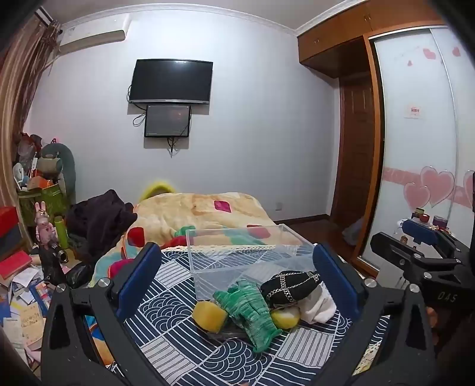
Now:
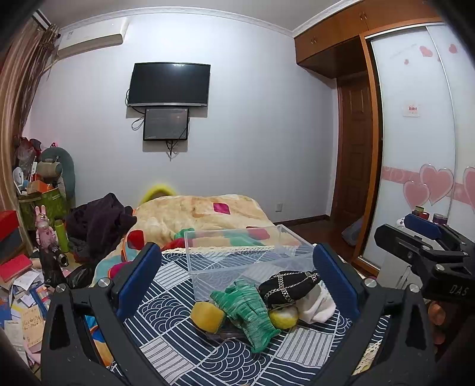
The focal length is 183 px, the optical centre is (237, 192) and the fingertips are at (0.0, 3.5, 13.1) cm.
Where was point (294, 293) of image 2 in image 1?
[296, 294]
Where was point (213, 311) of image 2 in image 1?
[215, 311]
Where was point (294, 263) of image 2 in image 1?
[295, 263]
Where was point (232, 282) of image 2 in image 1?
[233, 282]
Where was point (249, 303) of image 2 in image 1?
[251, 302]
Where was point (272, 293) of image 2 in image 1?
[274, 293]
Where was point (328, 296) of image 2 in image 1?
[329, 297]
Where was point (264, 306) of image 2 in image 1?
[266, 306]
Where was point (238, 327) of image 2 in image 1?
[240, 326]
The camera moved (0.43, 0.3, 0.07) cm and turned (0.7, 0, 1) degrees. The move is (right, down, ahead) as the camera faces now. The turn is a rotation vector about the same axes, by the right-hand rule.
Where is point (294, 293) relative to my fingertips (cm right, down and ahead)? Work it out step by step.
Match in image 1: (296, 294)
Lens distortion: too large to triangulate
Estimated depth ~ 21.2 cm
Right of the camera ~ 7.7 cm
Down from the camera ~ 13.8 cm
Offset = (right, down, depth) - fingertips = (7.7, 13.8, 21.2) - (0.0, 3.5, 13.1) = (7.7, 10.3, 8.1) cm
Would the fingertips close on that exact spot? no
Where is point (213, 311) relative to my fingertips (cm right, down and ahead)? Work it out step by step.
Match in image 1: (215, 311)
Lens distortion: too large to triangulate
Estimated depth ~ 19.3 cm
Right of the camera ~ -3.0 cm
Down from the camera ~ 15.0 cm
Offset = (right, down, depth) - fingertips = (-3.0, 15.0, 19.3) - (0.0, 3.5, 13.1) = (-3.0, 11.5, 6.2) cm
Would the fingertips close on that exact spot? no
